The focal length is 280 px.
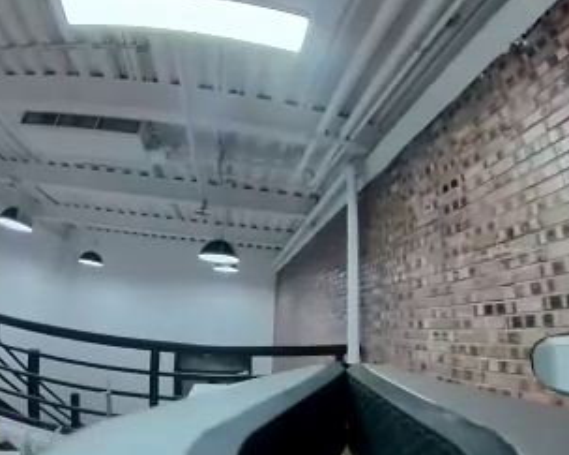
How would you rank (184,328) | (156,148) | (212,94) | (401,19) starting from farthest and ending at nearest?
1. (184,328)
2. (156,148)
3. (212,94)
4. (401,19)

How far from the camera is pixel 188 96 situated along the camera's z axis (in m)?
2.035

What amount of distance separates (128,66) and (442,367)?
3120 millimetres

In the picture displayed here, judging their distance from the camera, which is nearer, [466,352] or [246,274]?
[466,352]

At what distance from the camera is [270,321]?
20.639 feet

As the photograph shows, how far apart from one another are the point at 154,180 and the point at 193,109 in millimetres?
2102

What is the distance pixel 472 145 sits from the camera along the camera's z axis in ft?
3.912

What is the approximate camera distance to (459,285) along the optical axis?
3.930ft

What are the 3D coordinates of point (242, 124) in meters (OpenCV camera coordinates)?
(-0.367, -0.856, 2.323)

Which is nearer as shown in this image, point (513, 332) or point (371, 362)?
point (513, 332)

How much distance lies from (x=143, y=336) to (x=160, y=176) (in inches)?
146.02

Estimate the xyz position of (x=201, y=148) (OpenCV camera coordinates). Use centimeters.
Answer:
(-91.0, -83.9, 302.3)

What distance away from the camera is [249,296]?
634.5 centimetres

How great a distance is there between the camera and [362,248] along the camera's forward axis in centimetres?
243.9

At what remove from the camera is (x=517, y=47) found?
2.923ft

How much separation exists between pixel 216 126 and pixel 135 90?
2.528ft

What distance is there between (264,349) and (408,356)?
109.6cm

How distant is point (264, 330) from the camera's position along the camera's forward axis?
616.2cm

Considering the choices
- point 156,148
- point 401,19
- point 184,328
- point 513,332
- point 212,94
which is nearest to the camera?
point 513,332

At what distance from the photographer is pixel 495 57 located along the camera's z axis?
40.70 inches

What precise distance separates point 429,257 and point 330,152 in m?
1.376

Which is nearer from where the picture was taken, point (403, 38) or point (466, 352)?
point (466, 352)

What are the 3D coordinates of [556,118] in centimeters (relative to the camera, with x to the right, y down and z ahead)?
(100.5, -42.9, 72.1)
